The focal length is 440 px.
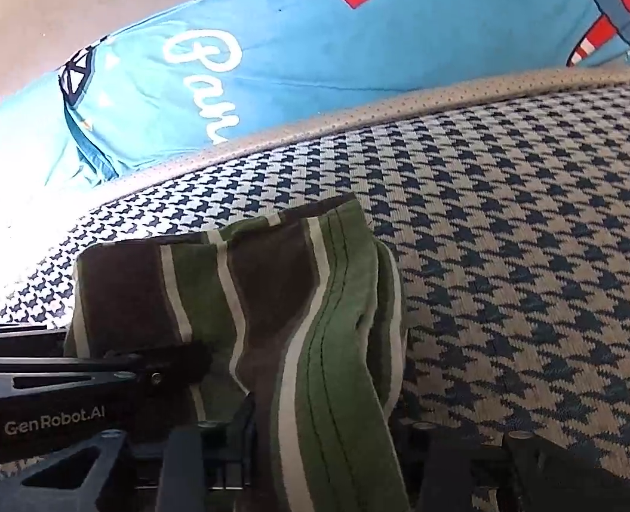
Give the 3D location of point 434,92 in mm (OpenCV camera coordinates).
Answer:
(119, -165, 416)

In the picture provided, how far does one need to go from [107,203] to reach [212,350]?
36.6 cm

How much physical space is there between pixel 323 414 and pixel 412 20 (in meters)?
0.431

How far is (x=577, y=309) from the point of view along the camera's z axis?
0.201m

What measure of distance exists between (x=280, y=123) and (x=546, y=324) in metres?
0.344

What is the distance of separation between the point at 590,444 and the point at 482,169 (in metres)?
0.217

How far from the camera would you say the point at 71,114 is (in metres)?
0.450

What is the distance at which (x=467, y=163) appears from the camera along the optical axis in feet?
1.057

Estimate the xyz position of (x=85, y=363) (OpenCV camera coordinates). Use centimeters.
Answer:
(-7.5, 3.4, 12.8)

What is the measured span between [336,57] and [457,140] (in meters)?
0.163

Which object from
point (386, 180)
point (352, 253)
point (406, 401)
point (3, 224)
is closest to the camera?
point (352, 253)

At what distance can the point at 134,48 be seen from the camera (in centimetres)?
43.2

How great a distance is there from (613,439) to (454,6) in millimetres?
424

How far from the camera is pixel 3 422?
3.59 inches

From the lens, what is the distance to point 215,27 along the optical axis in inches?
16.58

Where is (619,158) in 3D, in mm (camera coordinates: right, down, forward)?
(234, -82, 280)

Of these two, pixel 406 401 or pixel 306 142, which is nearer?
pixel 406 401

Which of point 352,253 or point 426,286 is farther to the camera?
point 426,286

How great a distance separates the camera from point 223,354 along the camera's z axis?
6.64 inches

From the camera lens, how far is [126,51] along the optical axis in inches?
17.06

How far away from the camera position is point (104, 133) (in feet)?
1.513

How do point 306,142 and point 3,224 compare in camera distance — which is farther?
point 3,224

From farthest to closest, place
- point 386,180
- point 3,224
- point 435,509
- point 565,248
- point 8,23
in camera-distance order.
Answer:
point 8,23, point 3,224, point 386,180, point 565,248, point 435,509
